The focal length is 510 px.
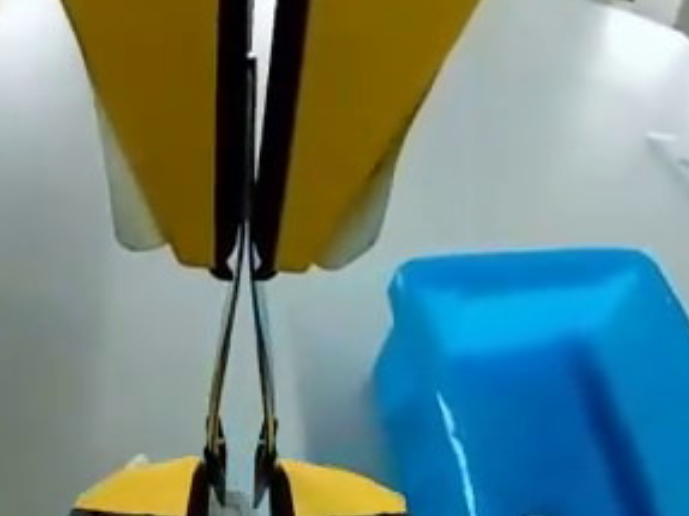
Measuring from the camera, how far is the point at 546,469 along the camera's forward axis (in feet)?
0.555

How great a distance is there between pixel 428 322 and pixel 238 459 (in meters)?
0.075

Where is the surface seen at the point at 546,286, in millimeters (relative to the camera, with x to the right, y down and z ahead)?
(73, 11, 174)

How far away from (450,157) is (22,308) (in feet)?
0.787

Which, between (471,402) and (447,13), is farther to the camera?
(471,402)

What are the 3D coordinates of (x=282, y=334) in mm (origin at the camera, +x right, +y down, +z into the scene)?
(-23, 29, 189)

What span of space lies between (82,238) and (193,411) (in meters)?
0.095

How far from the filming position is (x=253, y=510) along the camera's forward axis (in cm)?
14.2

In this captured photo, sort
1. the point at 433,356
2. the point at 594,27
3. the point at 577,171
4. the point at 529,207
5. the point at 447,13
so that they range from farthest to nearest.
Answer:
the point at 594,27
the point at 577,171
the point at 529,207
the point at 433,356
the point at 447,13

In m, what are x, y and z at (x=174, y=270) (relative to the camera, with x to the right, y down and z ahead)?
(-0.069, 0.005, 0.199)

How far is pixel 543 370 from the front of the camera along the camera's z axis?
199 millimetres

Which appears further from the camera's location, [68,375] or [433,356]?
[68,375]

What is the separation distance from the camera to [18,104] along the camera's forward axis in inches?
10.11

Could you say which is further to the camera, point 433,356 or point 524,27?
point 524,27

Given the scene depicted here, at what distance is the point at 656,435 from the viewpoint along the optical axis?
0.549 feet

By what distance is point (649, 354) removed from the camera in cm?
17.7

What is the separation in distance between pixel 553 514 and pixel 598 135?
0.307 m

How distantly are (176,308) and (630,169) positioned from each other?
334 mm

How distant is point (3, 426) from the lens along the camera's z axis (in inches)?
5.39

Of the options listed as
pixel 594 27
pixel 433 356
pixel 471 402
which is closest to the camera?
pixel 433 356

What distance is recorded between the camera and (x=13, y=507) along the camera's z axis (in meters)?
0.120

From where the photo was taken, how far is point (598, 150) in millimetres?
347

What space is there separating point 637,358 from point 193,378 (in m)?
0.176
